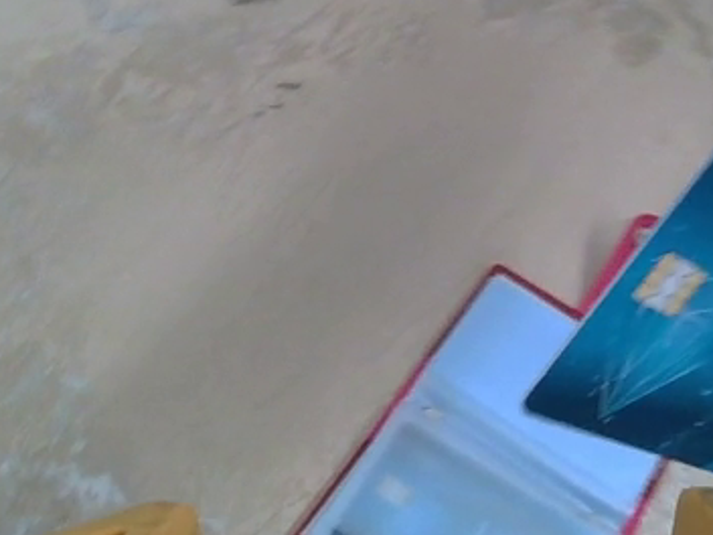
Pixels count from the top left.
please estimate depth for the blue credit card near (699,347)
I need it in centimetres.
12.3

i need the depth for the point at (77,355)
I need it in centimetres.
32.2

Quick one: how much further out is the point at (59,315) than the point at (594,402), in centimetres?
20.8

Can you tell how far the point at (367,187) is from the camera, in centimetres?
38.0

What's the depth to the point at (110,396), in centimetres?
31.4

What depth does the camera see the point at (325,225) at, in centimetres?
36.6

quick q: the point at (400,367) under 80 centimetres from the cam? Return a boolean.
true

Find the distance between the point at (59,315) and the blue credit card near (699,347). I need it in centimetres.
27.2

